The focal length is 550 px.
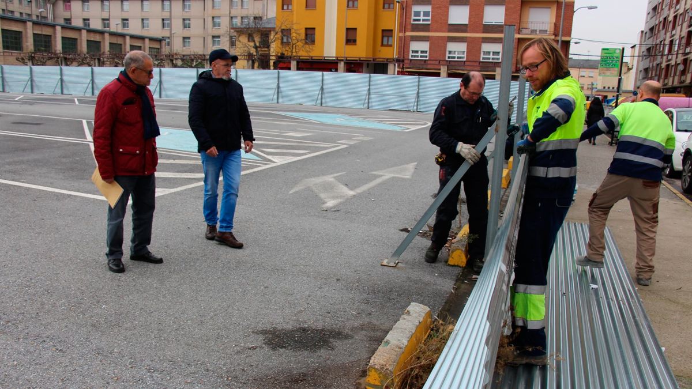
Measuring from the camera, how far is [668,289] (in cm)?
512

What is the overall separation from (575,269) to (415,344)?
2.61m

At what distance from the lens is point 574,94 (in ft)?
10.3

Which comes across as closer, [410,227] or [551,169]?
[551,169]

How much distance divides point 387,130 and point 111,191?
15013mm

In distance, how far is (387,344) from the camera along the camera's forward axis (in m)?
3.18

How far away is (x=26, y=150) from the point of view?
10750 millimetres

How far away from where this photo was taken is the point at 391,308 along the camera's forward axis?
4.30 m

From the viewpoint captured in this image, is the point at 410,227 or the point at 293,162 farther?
the point at 293,162

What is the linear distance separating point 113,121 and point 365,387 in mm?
3056

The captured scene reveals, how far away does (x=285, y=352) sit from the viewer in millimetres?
3488

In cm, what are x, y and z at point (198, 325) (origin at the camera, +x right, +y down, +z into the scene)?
(-102, 91, 381)

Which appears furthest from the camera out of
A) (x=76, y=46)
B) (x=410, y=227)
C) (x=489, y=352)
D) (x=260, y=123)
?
(x=76, y=46)

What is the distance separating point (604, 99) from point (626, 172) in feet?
224

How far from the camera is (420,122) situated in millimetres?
24219

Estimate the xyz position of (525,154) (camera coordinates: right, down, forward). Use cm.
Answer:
(110, -25, 338)

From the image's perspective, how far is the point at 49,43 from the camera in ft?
212

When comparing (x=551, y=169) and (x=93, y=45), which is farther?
(x=93, y=45)

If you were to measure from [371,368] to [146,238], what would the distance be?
2.84 meters

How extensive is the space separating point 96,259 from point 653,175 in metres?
5.10

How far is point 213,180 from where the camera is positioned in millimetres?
5645

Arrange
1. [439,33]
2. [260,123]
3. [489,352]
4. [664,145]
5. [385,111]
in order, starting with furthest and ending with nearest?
[439,33]
[385,111]
[260,123]
[664,145]
[489,352]

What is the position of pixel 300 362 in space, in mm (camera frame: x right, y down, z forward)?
(-281, 1033, 3375)
